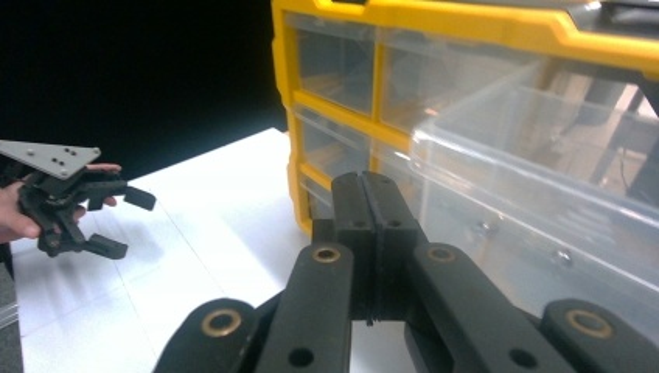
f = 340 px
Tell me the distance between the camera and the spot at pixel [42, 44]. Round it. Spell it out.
Seventy-three centimetres.
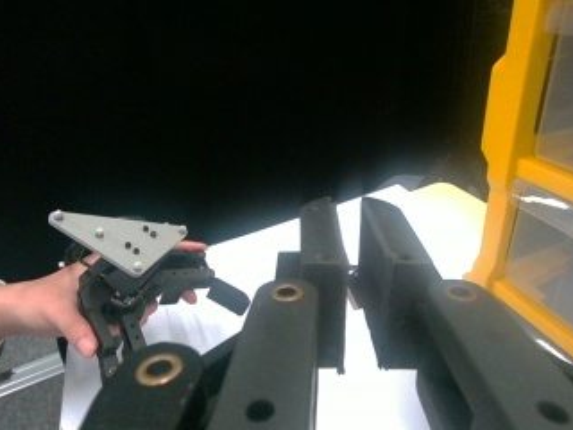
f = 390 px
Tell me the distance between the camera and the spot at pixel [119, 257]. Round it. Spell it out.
Twenty-eight centimetres.
